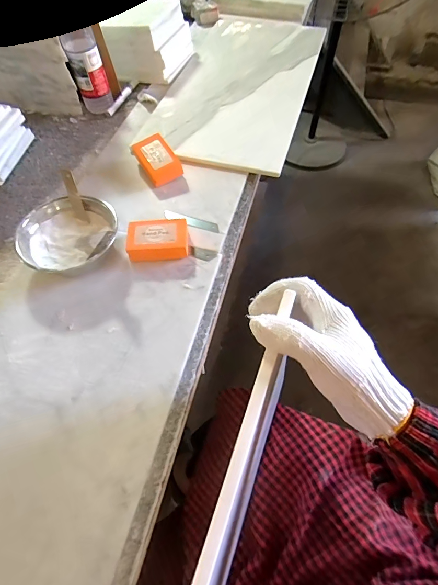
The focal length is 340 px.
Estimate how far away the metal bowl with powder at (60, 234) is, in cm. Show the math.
Endpoints: (14, 235), (116, 235)
Actual size ≈ 15.8 cm
Apparent size = 116 − 14 = 102 px
Depth = focal length × actual size ÷ apparent size = 340 × 15.8 ÷ 102 = 52.7 cm
